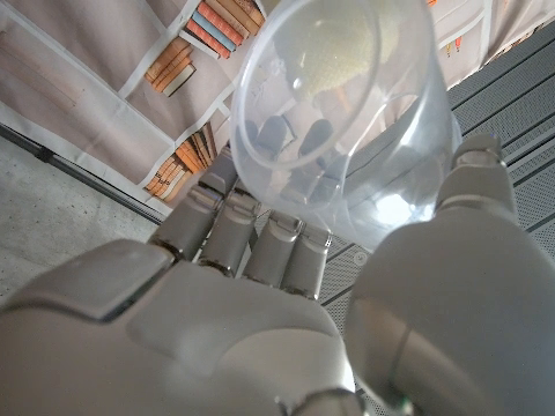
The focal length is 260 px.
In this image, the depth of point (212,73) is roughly sixty centimetres.
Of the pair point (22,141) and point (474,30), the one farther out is point (474,30).
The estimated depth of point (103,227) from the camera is seventy-five centimetres.
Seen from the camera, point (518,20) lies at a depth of seventy-one centimetres.
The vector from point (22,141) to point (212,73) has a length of forty-four centimetres.
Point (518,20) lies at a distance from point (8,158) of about one hundred thirty-four centimetres.
